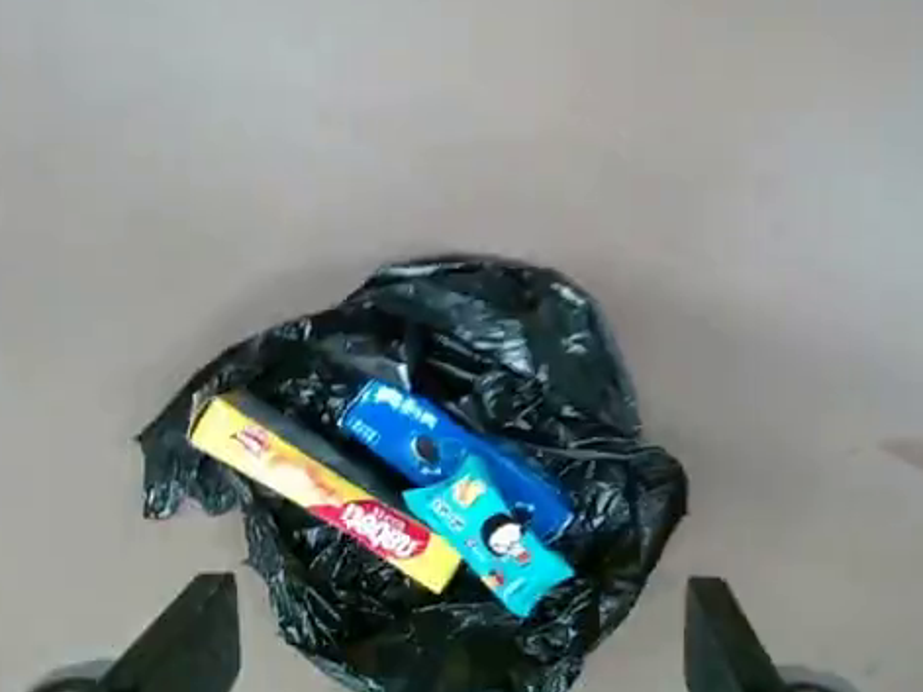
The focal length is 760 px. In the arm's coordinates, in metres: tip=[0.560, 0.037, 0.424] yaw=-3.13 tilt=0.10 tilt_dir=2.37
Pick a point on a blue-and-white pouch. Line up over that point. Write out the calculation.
Blue-and-white pouch: at (410, 432)
Spot straight below the gripper: (466, 316)
Gap right in the image ~ -0.041 m
Gap up in the image ~ -0.087 m
Image right, in the arm's axes = (cos(yaw), sin(yaw)) = (cos(-3.13), sin(-3.13)) = (-1.000, -0.012)
Image up, in the arm's axes = (-sin(yaw), cos(yaw)) = (0.012, -1.000)
Move = gap right * image right + gap up * image up = -0.041 * (-1.000, -0.012) + (-0.087) * (0.012, -1.000) = (0.040, 0.087) m
Goal = tip + move = (0.560, 0.037) + (0.040, 0.087) = (0.600, 0.124) m
Distance to move = sqrt(0.040**2 + 0.087**2) = 0.096 m
Already lined up (within 0.02 m)? 0.096 >= 0.02, so no
